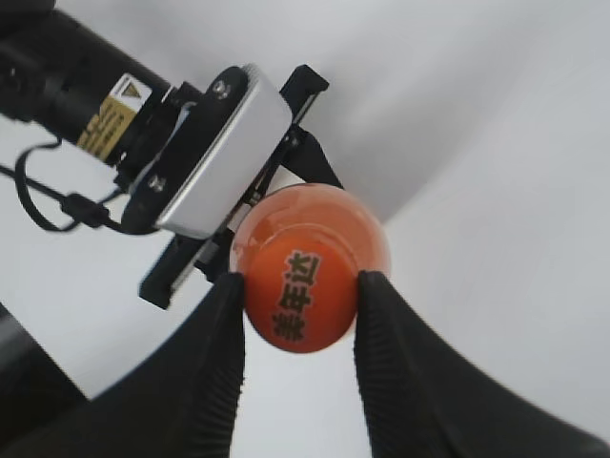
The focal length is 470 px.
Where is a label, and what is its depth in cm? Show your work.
Pixel: (130, 94)
Opposite edges: (89, 152), (139, 81)
Apparent span = sqrt((139 - 89)^2 + (152 - 81)^2) = 87 px
Real span ≈ 4.3 cm
Depth = focal length * real span / apparent span = 470 * 4.3 / 87 = 23.2 cm
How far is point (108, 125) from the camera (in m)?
0.23
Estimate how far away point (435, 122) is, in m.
0.35
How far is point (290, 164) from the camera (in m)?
0.27
